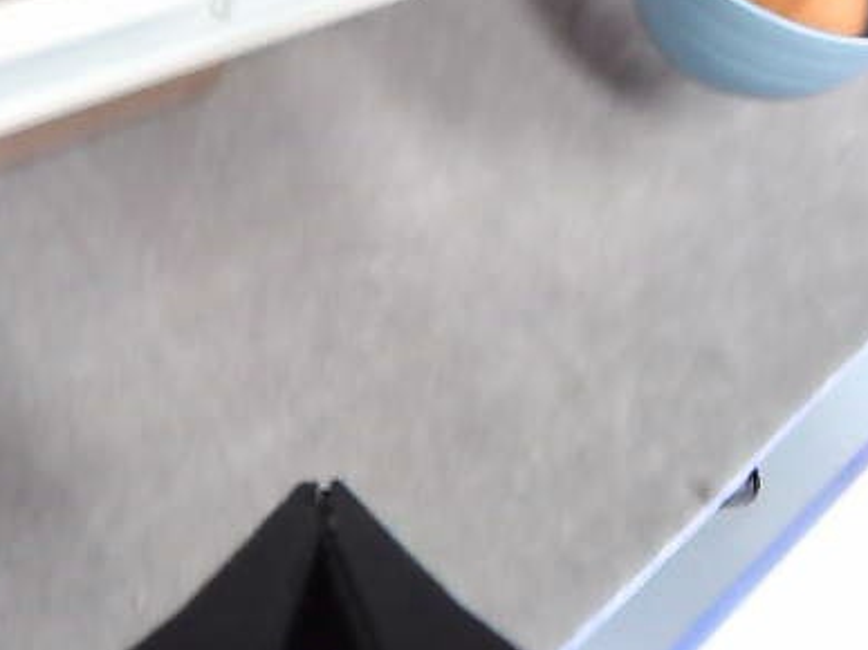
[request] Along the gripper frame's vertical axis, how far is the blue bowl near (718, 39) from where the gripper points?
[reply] Shift 31 mm up.
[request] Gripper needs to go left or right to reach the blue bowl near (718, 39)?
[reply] Right, as far as I can tell.
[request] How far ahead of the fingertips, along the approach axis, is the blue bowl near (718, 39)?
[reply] 301 mm ahead.
